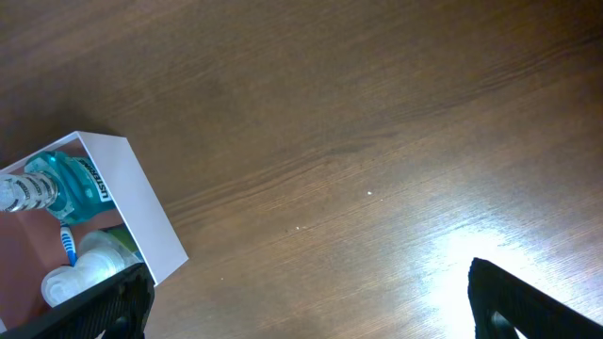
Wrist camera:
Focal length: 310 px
[request] Along the approach vector, what's the offset from the TCP to the bottle at (x=59, y=186)? Tell me briefly.
[reply] 17.7 centimeters.
[request] Is the bottle at (x=59, y=186) positioned to the left or right of the gripper in this frame? Tell me briefly.
[reply] Left, that's it.
